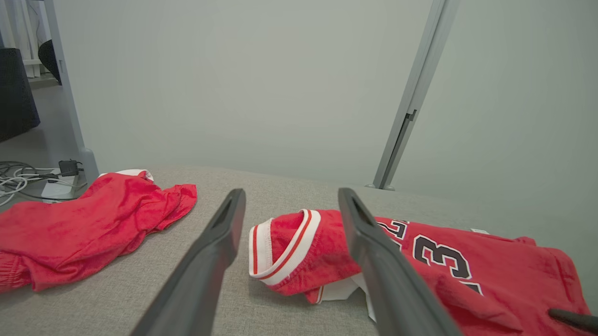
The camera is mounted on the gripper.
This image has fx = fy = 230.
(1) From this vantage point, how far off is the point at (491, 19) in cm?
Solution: 60.0 centimeters
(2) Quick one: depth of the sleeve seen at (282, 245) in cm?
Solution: 21.2 centimeters
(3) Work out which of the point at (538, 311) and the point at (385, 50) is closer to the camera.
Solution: the point at (538, 311)
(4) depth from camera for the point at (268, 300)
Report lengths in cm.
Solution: 22.2 centimeters
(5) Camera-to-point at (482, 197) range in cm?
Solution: 81.0 centimeters
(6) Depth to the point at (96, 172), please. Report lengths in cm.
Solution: 76.4 centimeters
